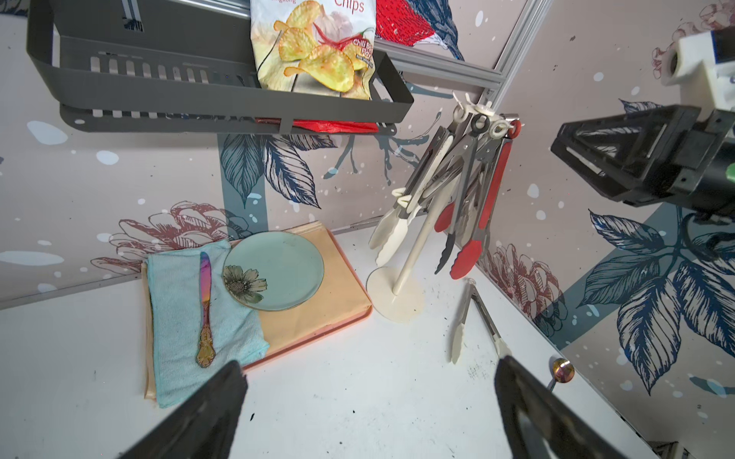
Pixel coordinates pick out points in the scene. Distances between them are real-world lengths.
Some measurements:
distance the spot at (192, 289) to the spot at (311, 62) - 418 millimeters
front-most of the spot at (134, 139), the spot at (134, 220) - the spot at (134, 139)
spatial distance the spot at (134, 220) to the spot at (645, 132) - 702 millimeters
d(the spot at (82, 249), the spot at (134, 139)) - 212 millimeters
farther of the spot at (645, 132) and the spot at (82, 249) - the spot at (82, 249)
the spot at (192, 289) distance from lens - 472 millimeters
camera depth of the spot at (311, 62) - 327 millimeters
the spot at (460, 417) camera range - 449 millimeters
